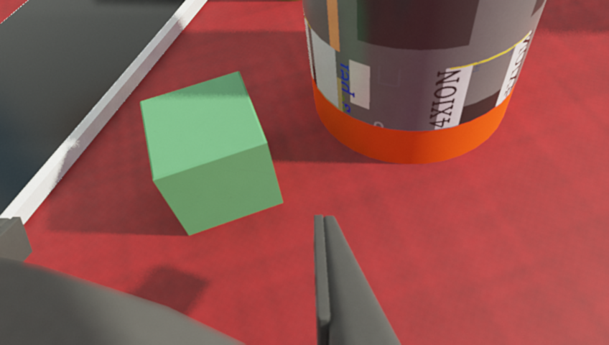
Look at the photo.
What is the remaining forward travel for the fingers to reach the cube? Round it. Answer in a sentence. Along the tool axis, the cube sits beyond the tool tip by 2 centimetres.
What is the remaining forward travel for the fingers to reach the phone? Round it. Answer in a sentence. Along the tool axis, the phone sits beyond the tool tip by 8 centimetres.
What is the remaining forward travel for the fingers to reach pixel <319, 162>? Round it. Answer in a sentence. Along the tool axis, pixel <319, 162> sits beyond the tool tip by 5 centimetres.
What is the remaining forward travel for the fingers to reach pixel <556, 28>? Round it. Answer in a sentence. Along the tool axis, pixel <556, 28> sits beyond the tool tip by 9 centimetres.
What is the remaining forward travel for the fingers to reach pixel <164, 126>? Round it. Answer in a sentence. Along the tool axis, pixel <164, 126> sits beyond the tool tip by 3 centimetres.
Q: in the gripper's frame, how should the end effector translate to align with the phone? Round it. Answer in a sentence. Before approaching the phone, the arm must first move 5 centimetres left and 1 centimetre up.
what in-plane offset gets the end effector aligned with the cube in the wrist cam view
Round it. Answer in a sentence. Pointing the fingers straight at the cube calls for a shift of 1 centimetre right and 1 centimetre up.
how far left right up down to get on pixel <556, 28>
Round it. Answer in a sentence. Lining up the fingers on pixel <556, 28> means moving them 12 centimetres right and 3 centimetres up.
